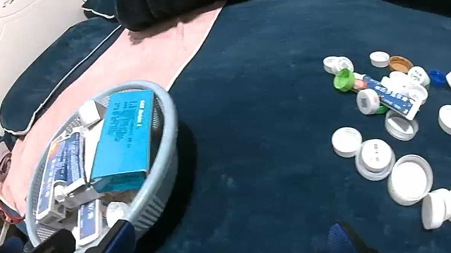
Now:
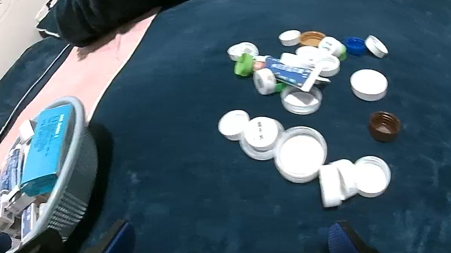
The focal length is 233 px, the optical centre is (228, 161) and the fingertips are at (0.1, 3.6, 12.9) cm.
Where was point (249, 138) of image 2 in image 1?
[366, 158]
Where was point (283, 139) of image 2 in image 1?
[395, 164]
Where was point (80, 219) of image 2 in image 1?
[154, 222]
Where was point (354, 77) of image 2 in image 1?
[441, 111]
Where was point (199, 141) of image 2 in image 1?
[306, 153]
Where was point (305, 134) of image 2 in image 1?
[413, 161]
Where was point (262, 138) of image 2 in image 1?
[378, 160]
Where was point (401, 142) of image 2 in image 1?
out of view
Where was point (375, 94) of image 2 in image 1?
out of view
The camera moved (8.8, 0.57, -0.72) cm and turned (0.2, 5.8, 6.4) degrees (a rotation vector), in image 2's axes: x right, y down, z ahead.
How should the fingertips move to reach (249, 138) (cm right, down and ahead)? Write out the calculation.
In image 1: (366, 158)
Lens distortion: too large to triangulate
Depth: about 20.8 cm
Right of the camera = (x - centre x) * depth / focal length = (249 - 228) * 20.8 / 233 = 1.9 cm
Down from the camera = (y - centre y) * depth / focal length = (138 - 161) * 20.8 / 233 = -2.1 cm
Offset = (right, down, depth) - fingertips = (1.9, -2.1, 20.8) - (0.1, 3.6, 12.9) = (1.8, -5.7, 7.9) cm
Would closing now pinch that exact spot? no
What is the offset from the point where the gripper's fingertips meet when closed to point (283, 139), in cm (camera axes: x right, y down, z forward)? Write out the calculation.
In image 1: (395, 164)
Lens distortion: too large to triangulate
Depth: about 19.3 cm
Right of the camera = (x - centre x) * depth / focal length = (283 - 228) * 19.3 / 233 = 4.6 cm
Down from the camera = (y - centre y) * depth / focal length = (139 - 161) * 19.3 / 233 = -1.8 cm
Offset = (right, down, depth) - fingertips = (4.6, -1.8, 19.3) - (0.1, 3.6, 12.9) = (4.5, -5.4, 6.4) cm
Would closing now pinch that exact spot? no
